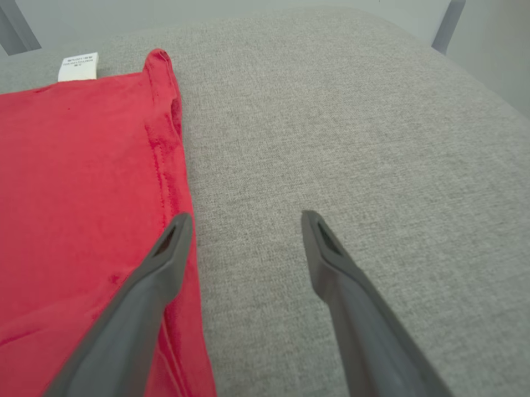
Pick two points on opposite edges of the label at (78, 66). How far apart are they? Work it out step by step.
Real span ~ 2.8 cm
Edges: (60, 68), (97, 65)
Apparent span = sqrt((97 - 60)**2 + (68 - 65)**2) = 37 px
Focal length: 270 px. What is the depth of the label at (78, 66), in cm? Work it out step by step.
Distance = focal length * real span / apparent span = 270 * 2.8 / 37 = 20.4 cm
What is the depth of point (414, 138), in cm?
15.8
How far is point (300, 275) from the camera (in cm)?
11.3
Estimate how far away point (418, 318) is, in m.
0.102
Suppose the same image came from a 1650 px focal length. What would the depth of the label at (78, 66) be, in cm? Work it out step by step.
Distance = focal length * real span / apparent span = 1650 * 2.8 / 37 = 124.9 cm
